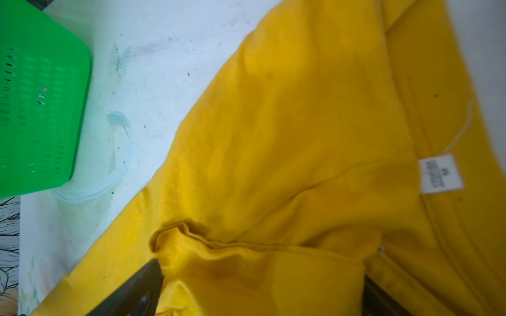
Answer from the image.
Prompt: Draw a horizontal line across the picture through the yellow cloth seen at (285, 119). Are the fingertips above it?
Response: no

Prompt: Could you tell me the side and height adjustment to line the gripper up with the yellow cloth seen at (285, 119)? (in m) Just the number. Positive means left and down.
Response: [-0.022, -0.065]

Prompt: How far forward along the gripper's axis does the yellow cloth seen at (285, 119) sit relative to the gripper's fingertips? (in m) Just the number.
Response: 0.036

